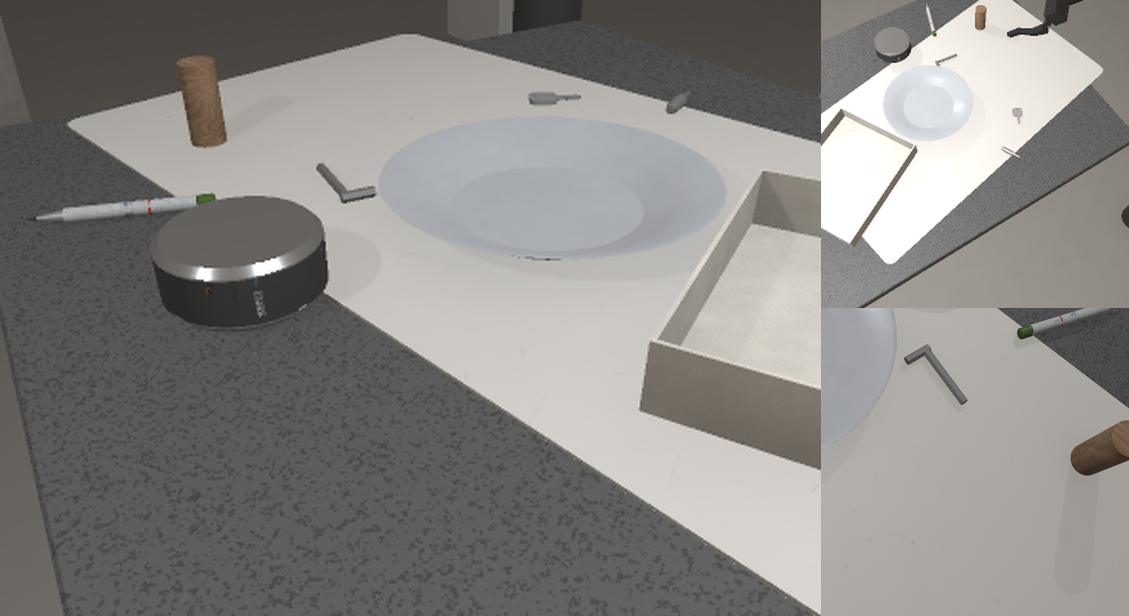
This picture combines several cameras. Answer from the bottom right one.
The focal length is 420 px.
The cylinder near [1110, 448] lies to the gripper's right.
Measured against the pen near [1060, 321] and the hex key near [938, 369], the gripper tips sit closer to the hex key.
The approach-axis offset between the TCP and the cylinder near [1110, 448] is 18.5 cm.
